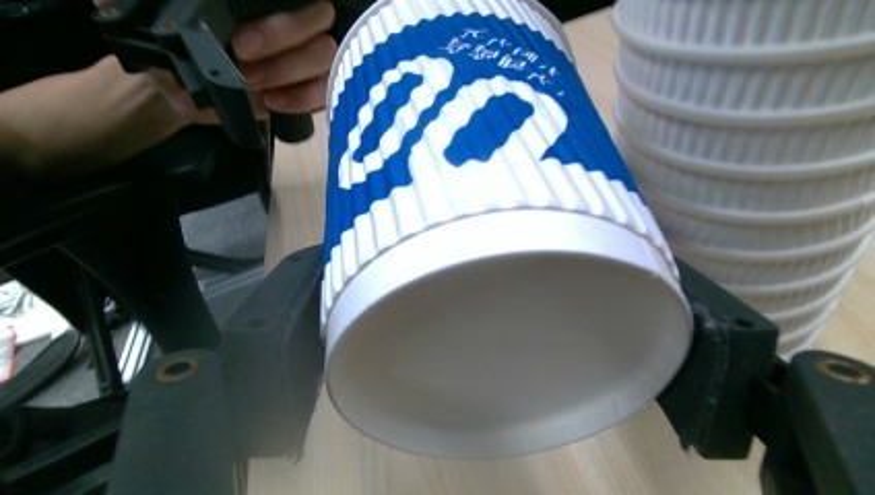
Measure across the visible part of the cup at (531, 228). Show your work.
Physical size ~ 5.0 cm
Opposite edges: (327, 228), (657, 228)
Apparent size = 657 - 327 = 330 px
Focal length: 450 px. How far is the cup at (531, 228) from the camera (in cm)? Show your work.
Distance = focal length * physical size / apparent size = 450 * 5.0 / 330 = 6.8 cm
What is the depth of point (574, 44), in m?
0.451
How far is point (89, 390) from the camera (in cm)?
114.9
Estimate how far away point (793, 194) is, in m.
0.114
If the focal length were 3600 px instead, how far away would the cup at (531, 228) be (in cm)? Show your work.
Distance = focal length * physical size / apparent size = 3600 * 5.0 / 330 = 54.5 cm
